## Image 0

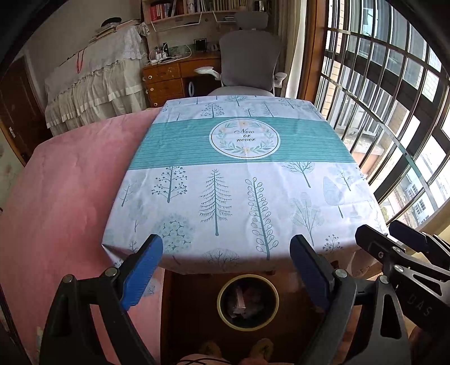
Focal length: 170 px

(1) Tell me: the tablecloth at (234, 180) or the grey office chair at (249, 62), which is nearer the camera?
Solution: the tablecloth
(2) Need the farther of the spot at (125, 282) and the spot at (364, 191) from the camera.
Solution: the spot at (364, 191)
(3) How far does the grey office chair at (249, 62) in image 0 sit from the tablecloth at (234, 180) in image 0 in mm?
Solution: 1139 mm
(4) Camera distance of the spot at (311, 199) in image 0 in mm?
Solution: 337 mm
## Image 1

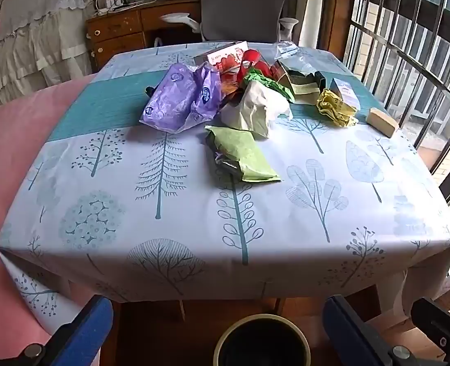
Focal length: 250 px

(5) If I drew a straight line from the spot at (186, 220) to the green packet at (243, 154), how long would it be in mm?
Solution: 94 mm
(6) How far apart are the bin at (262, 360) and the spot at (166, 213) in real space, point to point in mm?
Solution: 631 mm
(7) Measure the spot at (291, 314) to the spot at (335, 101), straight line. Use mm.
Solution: 719 mm
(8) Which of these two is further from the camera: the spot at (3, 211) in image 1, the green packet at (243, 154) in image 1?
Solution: the spot at (3, 211) in image 1
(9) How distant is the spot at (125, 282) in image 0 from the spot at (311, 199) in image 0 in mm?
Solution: 361 mm
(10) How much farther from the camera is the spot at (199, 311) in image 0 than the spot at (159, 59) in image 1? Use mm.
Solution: 139 mm
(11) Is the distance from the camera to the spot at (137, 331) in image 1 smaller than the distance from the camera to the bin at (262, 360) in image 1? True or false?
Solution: false
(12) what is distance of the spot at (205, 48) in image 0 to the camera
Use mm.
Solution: 1332 mm
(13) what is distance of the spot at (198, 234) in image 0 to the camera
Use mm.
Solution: 302 mm
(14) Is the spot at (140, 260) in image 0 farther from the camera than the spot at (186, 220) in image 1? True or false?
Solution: false
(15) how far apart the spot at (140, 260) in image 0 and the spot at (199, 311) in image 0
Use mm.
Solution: 872 mm
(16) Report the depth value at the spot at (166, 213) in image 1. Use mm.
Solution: 263 mm
